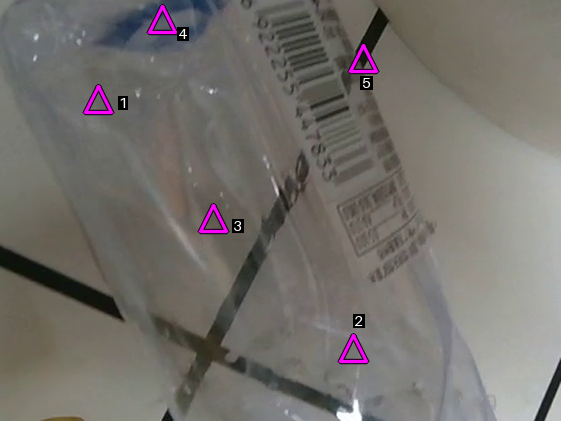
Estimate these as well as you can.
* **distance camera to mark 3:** 124mm
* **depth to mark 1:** 119mm
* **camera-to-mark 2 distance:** 132mm
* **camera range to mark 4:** 123mm
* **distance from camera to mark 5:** 136mm
